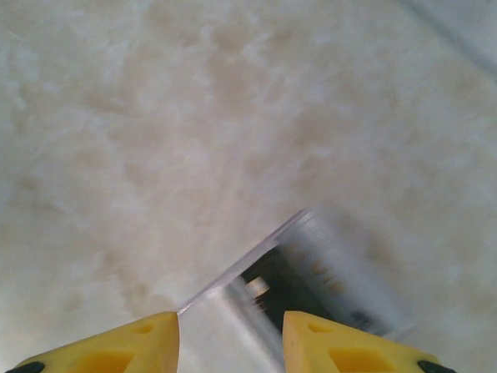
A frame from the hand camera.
**Which way, and how far, should the hand shift sideways to be centered on the dark card at (297,288), in m?**
right 0.043

**Can you tell how far the dark card at (297,288) is from the camera, in m? Number only.**
0.209

